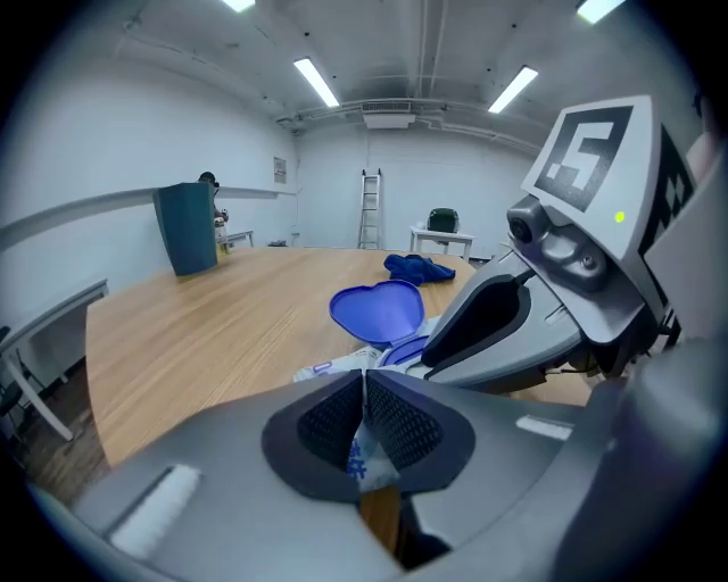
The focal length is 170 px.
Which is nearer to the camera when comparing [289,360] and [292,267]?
[289,360]

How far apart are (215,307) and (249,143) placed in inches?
137.00

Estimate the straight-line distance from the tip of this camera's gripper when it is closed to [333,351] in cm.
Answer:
7.8

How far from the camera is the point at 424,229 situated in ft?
6.144

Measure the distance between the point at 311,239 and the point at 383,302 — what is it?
14.183 ft

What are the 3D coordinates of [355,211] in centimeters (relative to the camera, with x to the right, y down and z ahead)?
(-17.2, -167.8, 371.5)

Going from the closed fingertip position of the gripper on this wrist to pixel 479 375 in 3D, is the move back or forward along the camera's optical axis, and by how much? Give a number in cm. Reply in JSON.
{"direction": "back", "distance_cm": 3.5}

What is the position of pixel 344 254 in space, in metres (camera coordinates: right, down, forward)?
(-0.070, -0.117, 0.624)

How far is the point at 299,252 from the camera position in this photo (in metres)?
0.652

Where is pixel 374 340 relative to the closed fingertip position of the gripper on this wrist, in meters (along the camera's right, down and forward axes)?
(0.002, -0.005, 0.038)

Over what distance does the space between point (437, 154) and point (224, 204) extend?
412.1 centimetres

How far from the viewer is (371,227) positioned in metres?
3.786

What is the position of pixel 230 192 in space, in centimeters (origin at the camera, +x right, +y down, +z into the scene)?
(-207.8, -146.1, 209.6)

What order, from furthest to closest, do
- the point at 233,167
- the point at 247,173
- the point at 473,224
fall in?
the point at 473,224 > the point at 247,173 > the point at 233,167

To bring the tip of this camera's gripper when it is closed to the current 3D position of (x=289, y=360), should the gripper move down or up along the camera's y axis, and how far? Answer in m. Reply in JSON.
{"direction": "down", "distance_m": 0.024}

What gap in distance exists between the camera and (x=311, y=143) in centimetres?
325.6

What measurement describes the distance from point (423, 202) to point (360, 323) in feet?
12.988

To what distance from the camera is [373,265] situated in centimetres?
48.5

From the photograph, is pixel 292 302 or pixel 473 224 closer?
pixel 292 302

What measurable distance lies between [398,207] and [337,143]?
2048mm

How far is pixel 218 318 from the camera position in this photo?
0.713ft

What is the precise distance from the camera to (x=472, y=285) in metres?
0.121

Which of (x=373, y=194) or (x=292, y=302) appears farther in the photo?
(x=373, y=194)

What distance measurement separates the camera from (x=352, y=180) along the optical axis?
3473 mm

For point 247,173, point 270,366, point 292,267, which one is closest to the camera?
point 270,366

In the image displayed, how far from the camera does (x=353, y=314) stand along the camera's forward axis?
0.541 ft

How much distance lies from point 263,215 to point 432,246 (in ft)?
11.508
